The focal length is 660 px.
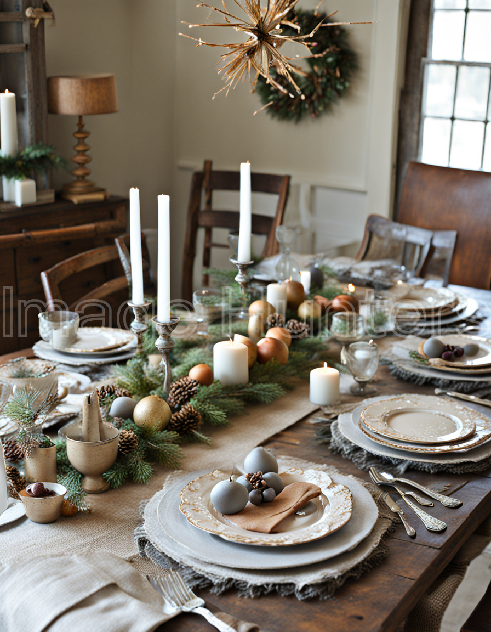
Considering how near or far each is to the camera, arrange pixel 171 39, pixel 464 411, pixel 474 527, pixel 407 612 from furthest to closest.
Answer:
1. pixel 171 39
2. pixel 464 411
3. pixel 474 527
4. pixel 407 612

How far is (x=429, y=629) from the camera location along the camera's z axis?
102 cm

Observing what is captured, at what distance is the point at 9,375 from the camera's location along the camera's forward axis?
4.25 feet

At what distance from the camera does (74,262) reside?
1949mm

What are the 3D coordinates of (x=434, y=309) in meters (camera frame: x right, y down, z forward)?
(0.54, -0.02, 1.86)

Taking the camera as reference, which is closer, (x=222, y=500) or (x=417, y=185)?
(x=222, y=500)

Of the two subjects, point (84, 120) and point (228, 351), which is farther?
point (84, 120)

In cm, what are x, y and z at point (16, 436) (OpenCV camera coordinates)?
(-39, 21, 112)

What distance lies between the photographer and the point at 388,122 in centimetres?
333

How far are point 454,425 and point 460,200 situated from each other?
163 cm

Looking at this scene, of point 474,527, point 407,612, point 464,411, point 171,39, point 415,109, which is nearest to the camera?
point 407,612

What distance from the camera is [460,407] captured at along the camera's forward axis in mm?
1275

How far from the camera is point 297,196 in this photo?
3.73 meters

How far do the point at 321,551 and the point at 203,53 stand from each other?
11.8 feet

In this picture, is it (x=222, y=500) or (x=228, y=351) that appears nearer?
(x=222, y=500)

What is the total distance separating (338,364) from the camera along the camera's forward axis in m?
1.53

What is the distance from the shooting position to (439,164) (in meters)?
3.33

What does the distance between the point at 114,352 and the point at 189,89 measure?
2844 mm

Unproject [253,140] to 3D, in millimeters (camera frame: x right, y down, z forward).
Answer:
(50, -1029, 3838)

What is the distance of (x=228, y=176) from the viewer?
3230mm

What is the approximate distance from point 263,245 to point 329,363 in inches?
93.5

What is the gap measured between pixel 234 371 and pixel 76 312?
494mm

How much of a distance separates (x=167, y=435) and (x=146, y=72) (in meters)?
3.26
